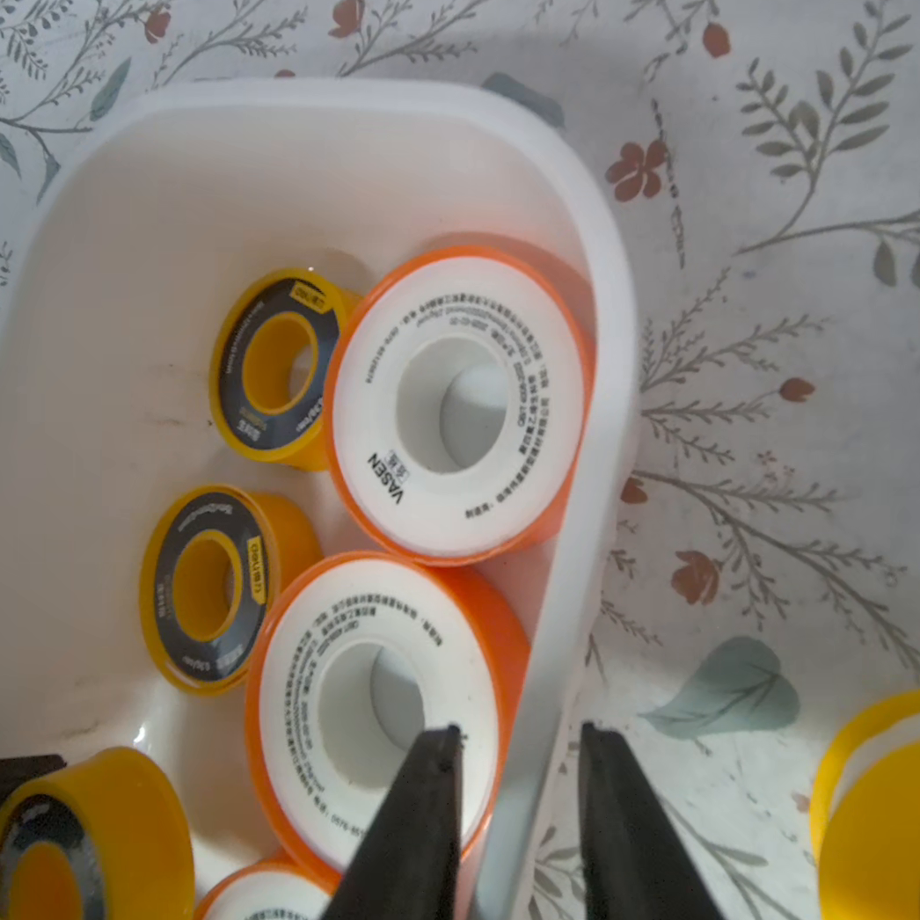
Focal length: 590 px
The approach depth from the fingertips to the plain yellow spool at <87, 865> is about 0.015m.
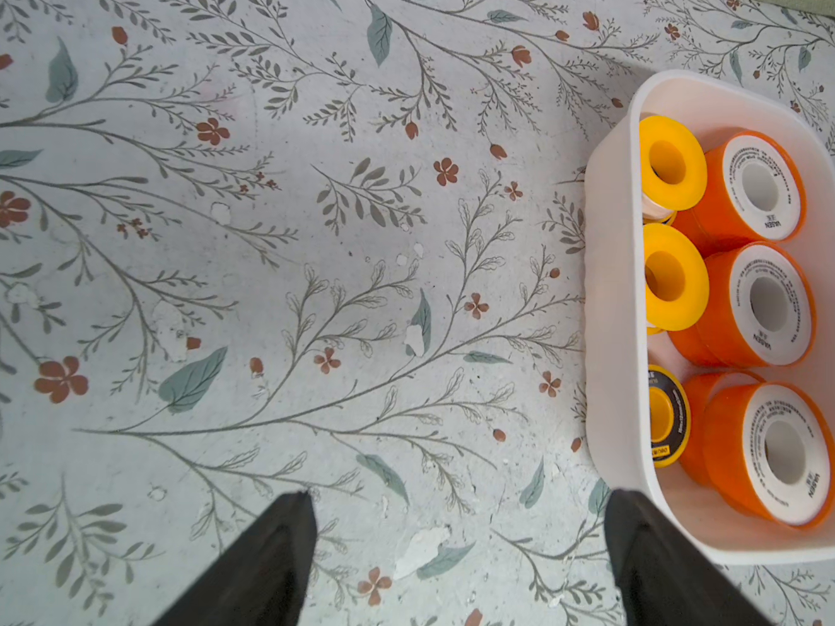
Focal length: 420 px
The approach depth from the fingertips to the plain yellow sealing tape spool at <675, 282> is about 0.161m.
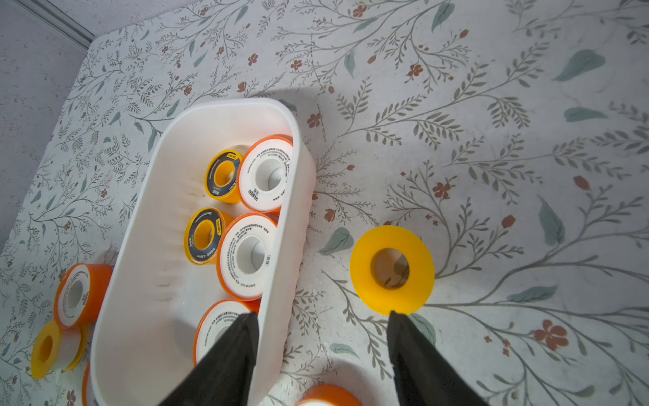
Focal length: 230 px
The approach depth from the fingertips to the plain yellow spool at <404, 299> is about 0.048m.
